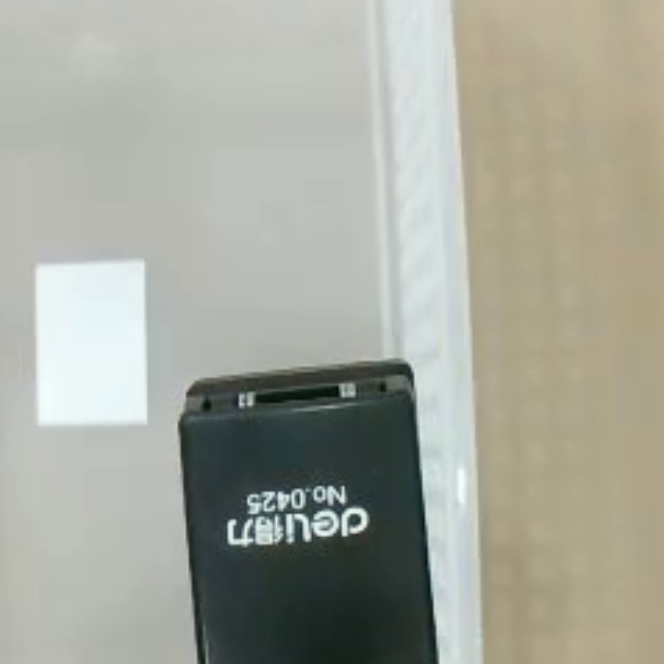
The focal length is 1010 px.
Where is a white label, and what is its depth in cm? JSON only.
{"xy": [90, 343], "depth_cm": 30.9}
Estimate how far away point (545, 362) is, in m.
0.304
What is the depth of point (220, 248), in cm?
30.5
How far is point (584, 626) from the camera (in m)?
0.307
